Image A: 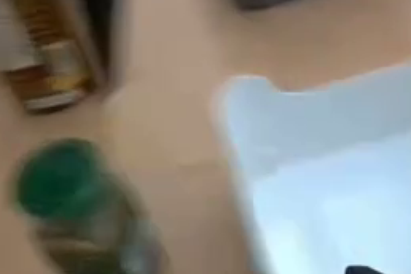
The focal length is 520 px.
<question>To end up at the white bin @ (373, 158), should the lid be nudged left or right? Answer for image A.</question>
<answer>right</answer>
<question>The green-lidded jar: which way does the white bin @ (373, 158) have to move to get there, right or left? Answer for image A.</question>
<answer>left</answer>
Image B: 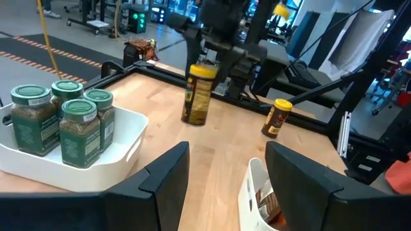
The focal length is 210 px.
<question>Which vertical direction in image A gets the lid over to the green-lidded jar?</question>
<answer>down</answer>
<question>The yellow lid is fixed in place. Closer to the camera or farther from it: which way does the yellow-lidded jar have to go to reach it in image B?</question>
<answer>farther</answer>
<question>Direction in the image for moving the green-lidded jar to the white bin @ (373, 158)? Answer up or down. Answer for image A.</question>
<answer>up</answer>
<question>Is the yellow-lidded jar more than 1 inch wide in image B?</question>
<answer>yep</answer>
